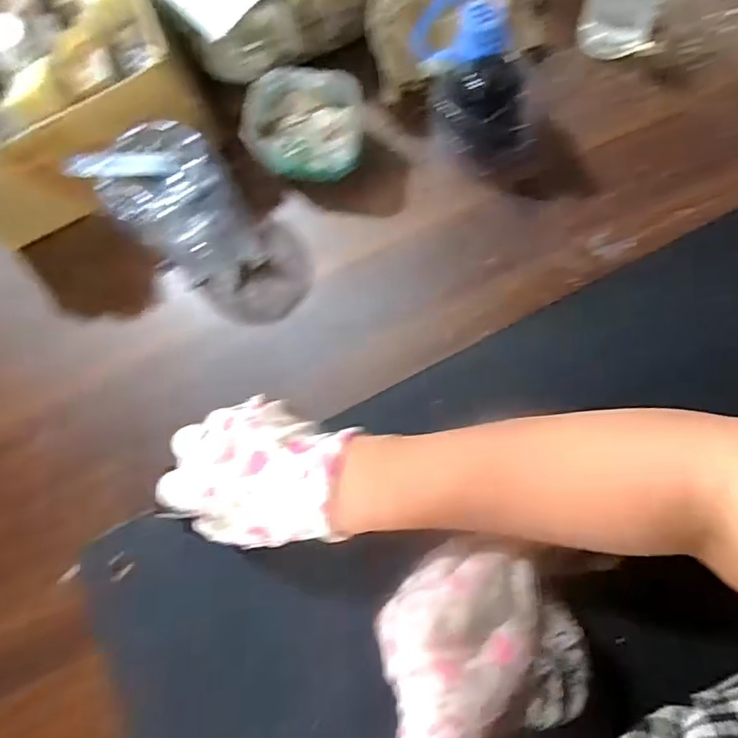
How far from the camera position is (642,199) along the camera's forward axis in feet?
1.56

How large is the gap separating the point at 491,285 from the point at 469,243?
4.6 cm

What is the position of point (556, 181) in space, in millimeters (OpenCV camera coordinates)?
(178, -177, 490)

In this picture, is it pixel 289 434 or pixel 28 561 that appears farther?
pixel 28 561

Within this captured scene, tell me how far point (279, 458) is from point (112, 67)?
1.302ft

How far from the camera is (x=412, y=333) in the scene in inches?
20.50

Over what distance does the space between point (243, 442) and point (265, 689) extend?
0.19m

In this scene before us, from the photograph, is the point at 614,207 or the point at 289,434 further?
the point at 614,207

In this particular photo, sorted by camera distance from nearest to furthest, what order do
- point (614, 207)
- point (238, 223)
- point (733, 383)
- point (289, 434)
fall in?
point (289, 434)
point (733, 383)
point (614, 207)
point (238, 223)

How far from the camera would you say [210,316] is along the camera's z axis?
54.8 centimetres

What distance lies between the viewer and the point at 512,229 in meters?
0.50

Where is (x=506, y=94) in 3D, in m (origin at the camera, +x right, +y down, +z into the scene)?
(0.122, -0.243, 0.459)

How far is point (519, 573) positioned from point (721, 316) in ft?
0.84

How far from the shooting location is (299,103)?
20.97 inches

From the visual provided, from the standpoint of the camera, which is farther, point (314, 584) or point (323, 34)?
point (323, 34)

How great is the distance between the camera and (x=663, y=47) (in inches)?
19.62

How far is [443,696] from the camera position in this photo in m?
0.31

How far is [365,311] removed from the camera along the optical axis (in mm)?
526

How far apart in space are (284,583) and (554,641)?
0.20 m

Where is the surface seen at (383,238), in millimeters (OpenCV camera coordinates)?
(17, -128, 529)

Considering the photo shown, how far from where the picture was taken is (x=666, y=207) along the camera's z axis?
0.47 metres

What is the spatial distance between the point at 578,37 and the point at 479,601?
54.2cm

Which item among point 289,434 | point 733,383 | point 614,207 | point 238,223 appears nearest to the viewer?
point 289,434
